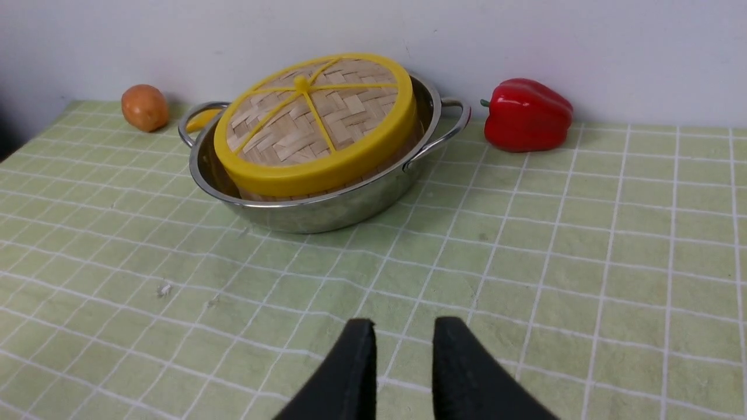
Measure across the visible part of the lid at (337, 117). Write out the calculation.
True size ≈ 21.0 cm
Opposite edges: (221, 162), (412, 89)
Apparent size = √((412 - 221)² + (162 - 89)²) = 204 px
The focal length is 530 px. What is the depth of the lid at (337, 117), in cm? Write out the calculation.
Distance from the camera = focal length × true size / apparent size = 530 × 21.0 / 204 = 54.6 cm
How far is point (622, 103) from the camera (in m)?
0.58
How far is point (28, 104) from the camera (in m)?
1.02
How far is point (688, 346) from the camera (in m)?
0.38
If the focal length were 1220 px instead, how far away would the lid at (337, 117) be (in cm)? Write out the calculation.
Distance from the camera = focal length × true size / apparent size = 1220 × 21.0 / 204 = 125.6 cm
